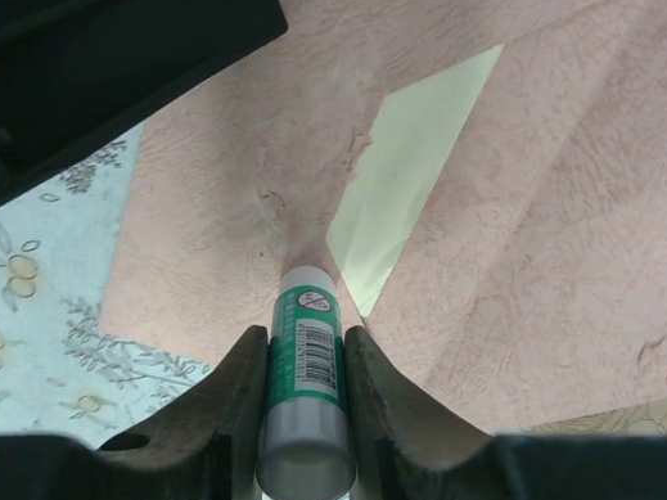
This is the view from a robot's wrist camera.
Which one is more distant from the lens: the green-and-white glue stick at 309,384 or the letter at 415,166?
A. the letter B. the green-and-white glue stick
A.
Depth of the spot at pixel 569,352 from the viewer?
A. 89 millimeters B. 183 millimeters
B.
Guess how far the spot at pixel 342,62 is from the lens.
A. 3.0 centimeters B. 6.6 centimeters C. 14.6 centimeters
C.
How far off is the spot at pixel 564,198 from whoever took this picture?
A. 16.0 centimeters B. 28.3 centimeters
A.
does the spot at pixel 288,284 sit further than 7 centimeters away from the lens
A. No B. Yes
B.
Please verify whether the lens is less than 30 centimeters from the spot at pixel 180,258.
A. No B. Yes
B.
